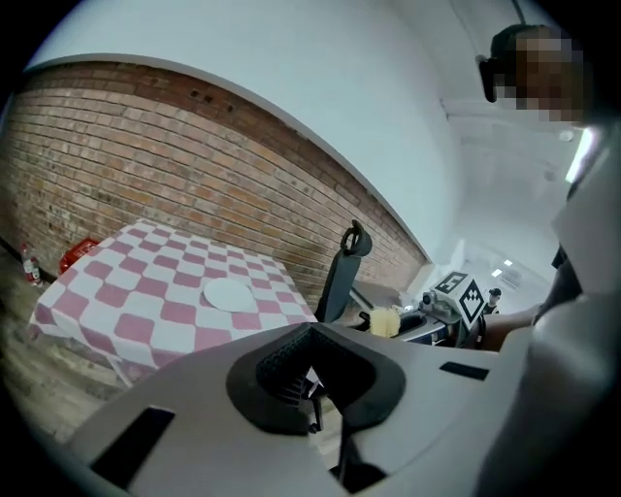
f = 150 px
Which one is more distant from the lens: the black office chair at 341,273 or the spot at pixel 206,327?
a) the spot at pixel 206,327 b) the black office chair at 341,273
b)
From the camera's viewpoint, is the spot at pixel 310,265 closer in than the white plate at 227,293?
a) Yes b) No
b)
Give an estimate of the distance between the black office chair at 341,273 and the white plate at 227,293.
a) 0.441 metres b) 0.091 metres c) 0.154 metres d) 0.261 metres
a)
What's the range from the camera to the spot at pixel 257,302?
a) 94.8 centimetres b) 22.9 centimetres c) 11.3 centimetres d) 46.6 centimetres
d)
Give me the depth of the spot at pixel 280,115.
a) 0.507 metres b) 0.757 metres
a)
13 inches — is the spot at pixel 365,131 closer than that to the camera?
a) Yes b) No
b)
